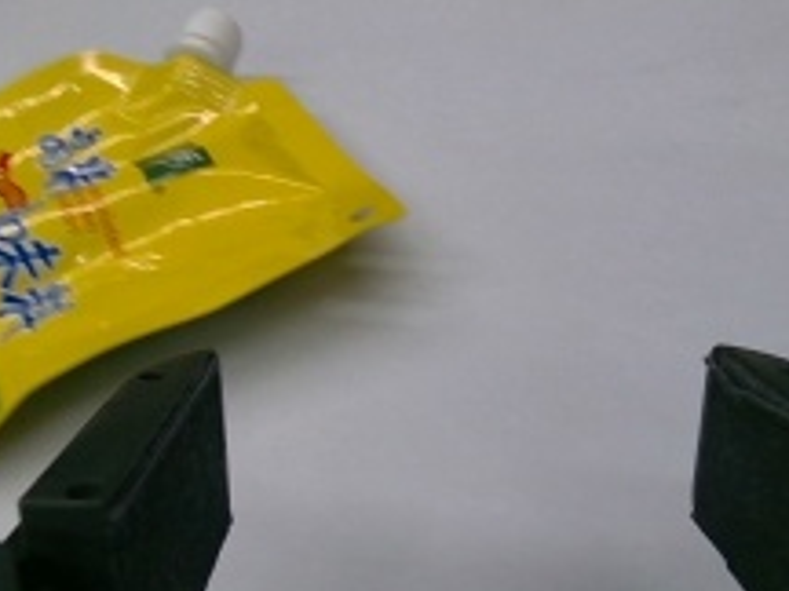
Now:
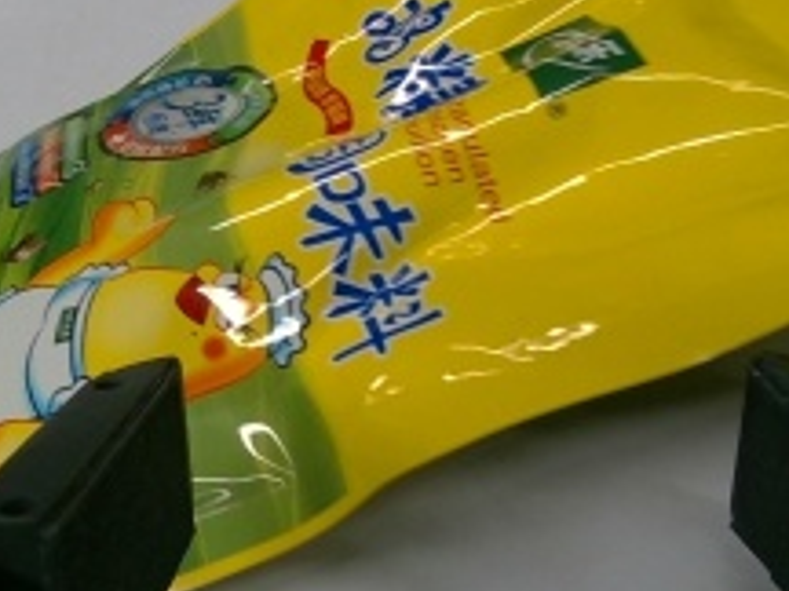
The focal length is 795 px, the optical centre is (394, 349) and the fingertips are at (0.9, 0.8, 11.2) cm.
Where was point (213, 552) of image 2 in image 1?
out of view
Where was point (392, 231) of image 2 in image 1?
[45, 261]
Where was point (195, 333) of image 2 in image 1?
out of view
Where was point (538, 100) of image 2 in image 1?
[146, 184]
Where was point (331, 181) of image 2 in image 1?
[2, 230]
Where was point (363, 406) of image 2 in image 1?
[16, 365]
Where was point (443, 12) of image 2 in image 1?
[95, 137]
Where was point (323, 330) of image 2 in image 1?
out of view
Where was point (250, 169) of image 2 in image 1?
out of view
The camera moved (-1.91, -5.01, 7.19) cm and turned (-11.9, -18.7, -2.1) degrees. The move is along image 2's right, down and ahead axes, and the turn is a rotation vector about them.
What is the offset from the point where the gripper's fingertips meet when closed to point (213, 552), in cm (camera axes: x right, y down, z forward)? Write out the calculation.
In image 1: out of view, so can't triangulate
Depth by eye ≈ 14.1 cm
Right of the camera = (x − centre x) × depth / focal length = (213 − 394) × 14.1 / 795 = -3.2 cm
Down from the camera = (y − centre y) × depth / focal length = (552 − 349) × 14.1 / 795 = 3.6 cm
Offset = (right, down, depth) − fingertips = (-3.2, 3.6, 14.1) − (0.9, 0.8, 11.2) = (-4.1, 2.8, 2.9) cm
Between the fingers? no
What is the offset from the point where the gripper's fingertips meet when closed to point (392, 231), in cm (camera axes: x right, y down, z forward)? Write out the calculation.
In image 1: (45, 261)
Lens distortion: small
Without the rotation = (45, 261) rotated by (11.9, 18.7, 2.1) degrees = (323, 93)
Shift in y = 93 − 231 = -138 px
Pixels from centre = 93 − 349 = -256 px
Depth = (focal length × move down − pixels from centre × move ahead) / shift = (795 × (-5.01) − (-256) × 7.19) / (-138) = (-3982.95 − (-1840.64)) / (-138) = -2142.31 / (-138) = 15.5 cm
Right of the camera = (x − centre x) × depth / focal length = (392 − 394) × 15.5 / 795 = 0.0 cm
Down from the camera = (y − centre y) × depth / focal length = (231 − 349) × 15.5 / 795 = -2.3 cm
Offset = (right, down, depth) − fingertips = (0.0, -2.3, 15.5) − (0.9, 0.8, 11.2) = (-0.9, -3.1, 4.3) cm
Between the fingers? no
